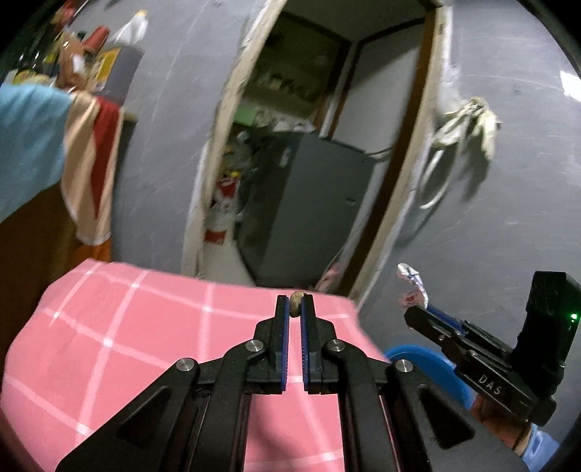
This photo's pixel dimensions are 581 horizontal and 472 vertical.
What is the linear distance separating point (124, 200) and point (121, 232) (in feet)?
0.312

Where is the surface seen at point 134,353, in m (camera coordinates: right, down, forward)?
(-0.159, 0.109, 0.164)

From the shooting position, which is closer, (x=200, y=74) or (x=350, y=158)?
(x=200, y=74)

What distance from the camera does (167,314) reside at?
234 millimetres

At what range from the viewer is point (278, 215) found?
1.039 metres

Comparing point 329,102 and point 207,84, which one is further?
point 329,102

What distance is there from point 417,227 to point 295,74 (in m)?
1.615

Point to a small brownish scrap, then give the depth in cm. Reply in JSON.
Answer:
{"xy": [296, 298], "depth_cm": 11.6}

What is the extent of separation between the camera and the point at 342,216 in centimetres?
119.8

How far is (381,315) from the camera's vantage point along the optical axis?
3.130 ft

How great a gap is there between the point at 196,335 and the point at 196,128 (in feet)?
1.578

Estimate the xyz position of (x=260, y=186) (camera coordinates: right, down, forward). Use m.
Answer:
(-0.186, -0.348, 1.285)

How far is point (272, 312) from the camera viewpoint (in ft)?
1.061

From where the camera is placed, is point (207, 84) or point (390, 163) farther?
point (390, 163)

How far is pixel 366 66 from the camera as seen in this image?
50.03 inches

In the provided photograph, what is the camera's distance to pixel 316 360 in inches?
2.90

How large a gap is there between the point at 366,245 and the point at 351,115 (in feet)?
3.621

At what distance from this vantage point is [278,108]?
1.619 meters

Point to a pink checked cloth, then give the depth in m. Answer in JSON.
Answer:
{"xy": [145, 327], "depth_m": 0.199}
